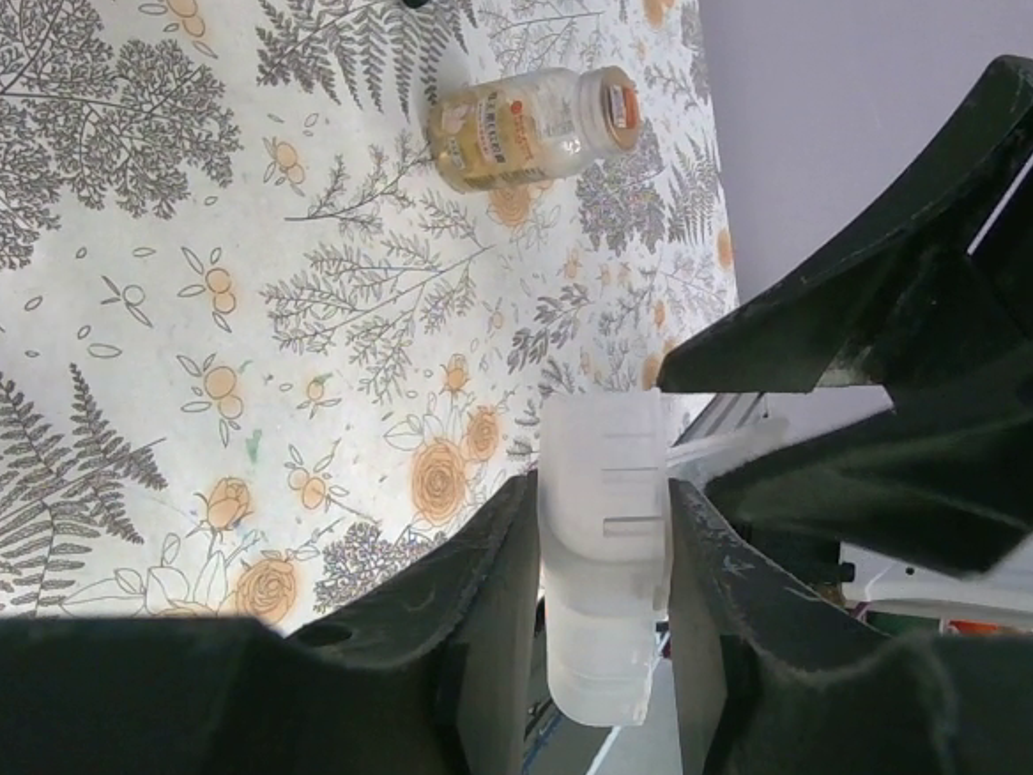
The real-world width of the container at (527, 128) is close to 4.7 cm.
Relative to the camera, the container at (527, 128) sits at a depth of 34.8 cm.
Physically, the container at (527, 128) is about 10.2 cm in length.
